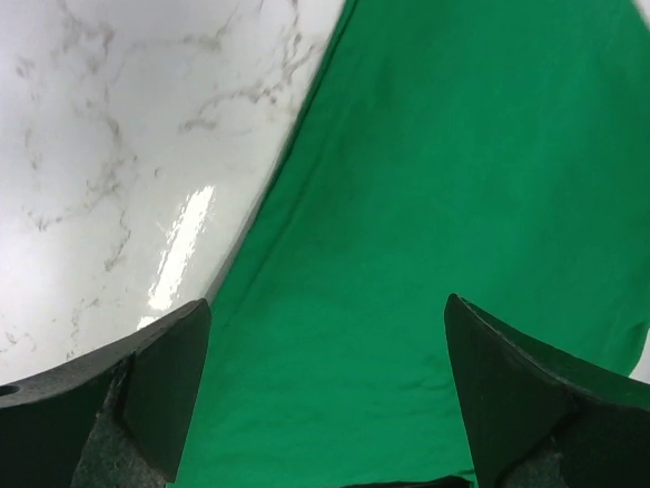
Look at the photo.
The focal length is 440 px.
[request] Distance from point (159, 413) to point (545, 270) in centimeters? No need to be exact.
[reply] 37 cm
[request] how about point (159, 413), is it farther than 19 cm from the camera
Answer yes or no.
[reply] no
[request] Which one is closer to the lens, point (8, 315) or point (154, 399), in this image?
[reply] point (154, 399)
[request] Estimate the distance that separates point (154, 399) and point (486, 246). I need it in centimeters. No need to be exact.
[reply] 28 cm
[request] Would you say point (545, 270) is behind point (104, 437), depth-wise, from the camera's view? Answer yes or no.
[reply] yes
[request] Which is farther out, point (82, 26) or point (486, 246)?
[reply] point (486, 246)
